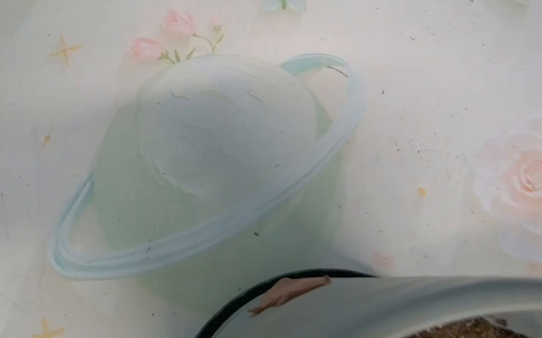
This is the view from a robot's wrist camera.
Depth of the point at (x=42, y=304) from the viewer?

Approximately 0.211 metres

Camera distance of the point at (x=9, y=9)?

Approximately 0.260 metres

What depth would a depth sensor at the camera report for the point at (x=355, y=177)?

Approximately 0.274 metres

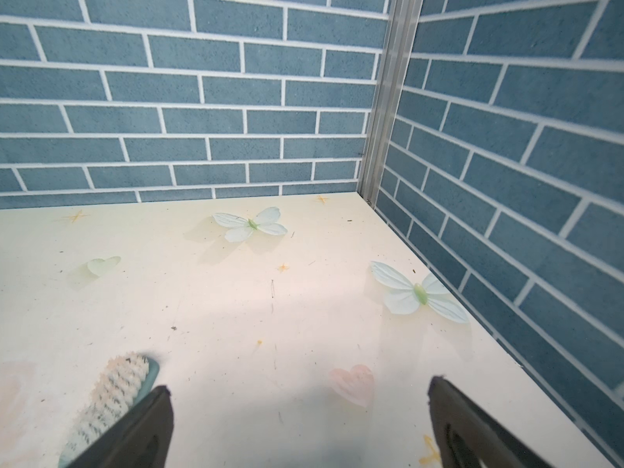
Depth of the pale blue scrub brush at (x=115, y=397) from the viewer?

Approximately 0.180 metres

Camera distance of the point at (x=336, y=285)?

Approximately 0.310 metres

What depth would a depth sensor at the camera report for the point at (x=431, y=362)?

Approximately 0.244 metres

